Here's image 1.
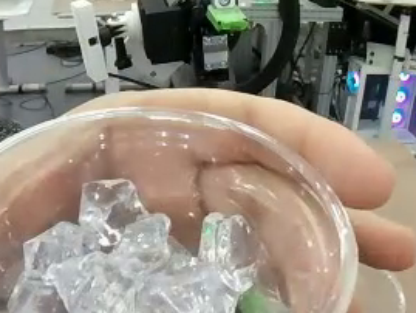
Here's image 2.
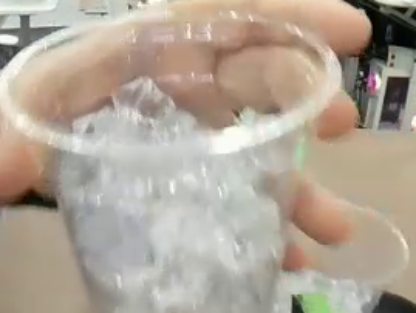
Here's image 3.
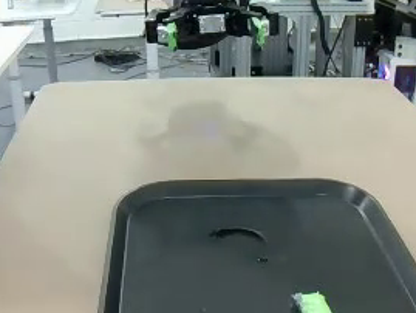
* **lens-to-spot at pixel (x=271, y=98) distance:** 83.7 cm
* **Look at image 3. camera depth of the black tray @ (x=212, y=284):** 45.6 cm
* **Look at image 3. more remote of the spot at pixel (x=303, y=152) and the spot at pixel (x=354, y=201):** The spot at pixel (x=303, y=152)
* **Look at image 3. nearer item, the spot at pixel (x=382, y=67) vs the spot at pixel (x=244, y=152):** The spot at pixel (x=244, y=152)
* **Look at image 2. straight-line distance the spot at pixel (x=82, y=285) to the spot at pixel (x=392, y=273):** 28.9 cm
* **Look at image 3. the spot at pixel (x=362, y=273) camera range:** 47.1 cm
